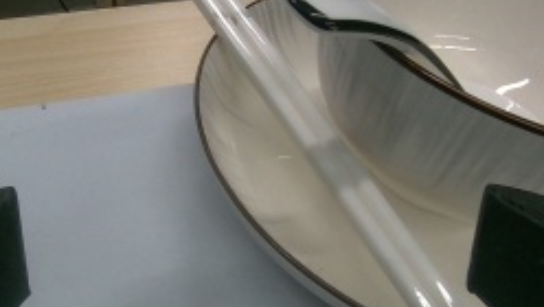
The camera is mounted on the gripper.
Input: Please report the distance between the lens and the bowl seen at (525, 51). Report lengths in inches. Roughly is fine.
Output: 8 in
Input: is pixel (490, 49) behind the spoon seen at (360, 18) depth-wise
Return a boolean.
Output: True
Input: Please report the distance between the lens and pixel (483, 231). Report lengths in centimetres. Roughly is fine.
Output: 9 cm
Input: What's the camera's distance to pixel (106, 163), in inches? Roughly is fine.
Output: 7 in
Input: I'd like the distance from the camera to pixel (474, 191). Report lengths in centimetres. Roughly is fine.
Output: 13 cm
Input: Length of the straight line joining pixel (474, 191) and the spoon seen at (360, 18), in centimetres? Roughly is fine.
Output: 6 cm
